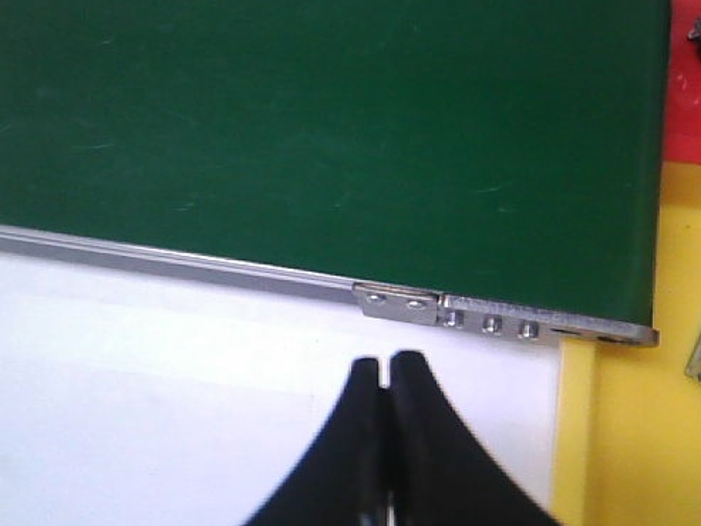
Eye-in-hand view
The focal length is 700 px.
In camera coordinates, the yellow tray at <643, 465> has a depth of 31 centimeters.
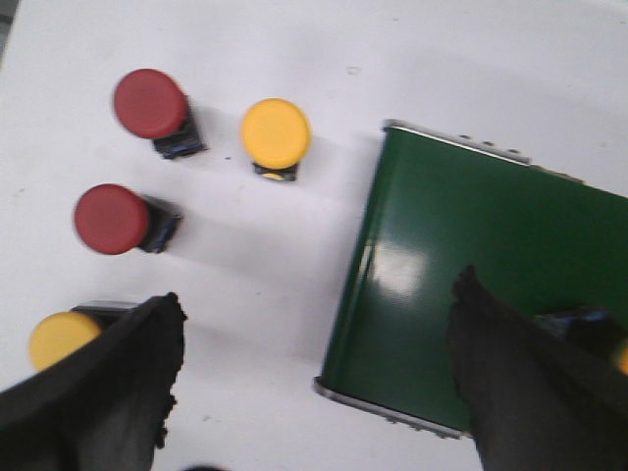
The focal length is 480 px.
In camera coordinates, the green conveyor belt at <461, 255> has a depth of 27 centimeters.
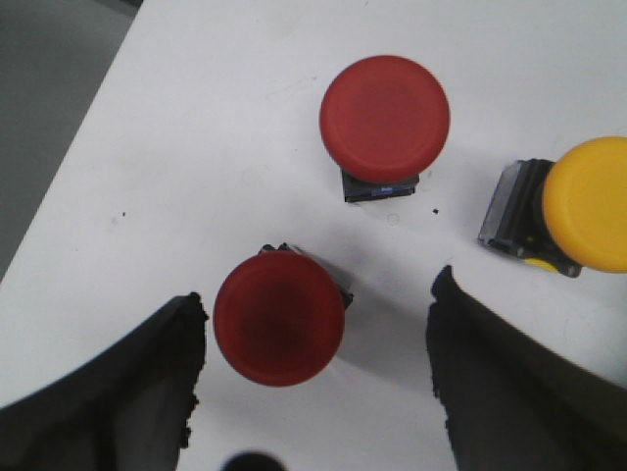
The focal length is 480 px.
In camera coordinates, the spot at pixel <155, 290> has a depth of 22 centimeters.
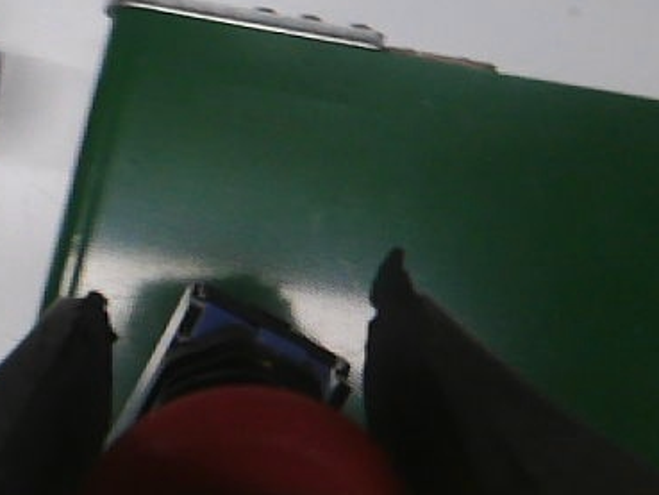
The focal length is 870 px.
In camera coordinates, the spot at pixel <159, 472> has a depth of 10 centimeters.
